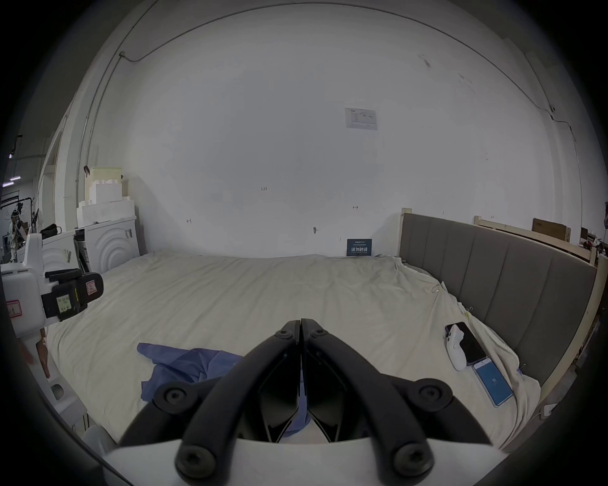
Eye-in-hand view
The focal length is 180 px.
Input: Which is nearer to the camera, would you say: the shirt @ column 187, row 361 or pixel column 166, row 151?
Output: shirt @ column 187, row 361
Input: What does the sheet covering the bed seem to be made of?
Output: Fabric
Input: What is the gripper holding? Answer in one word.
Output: Nothing
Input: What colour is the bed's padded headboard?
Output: The padded headboard is grey.
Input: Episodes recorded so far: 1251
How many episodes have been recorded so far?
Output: So far, 1251 episodes have been recorded.
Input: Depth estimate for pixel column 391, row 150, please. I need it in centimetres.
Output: 104.6
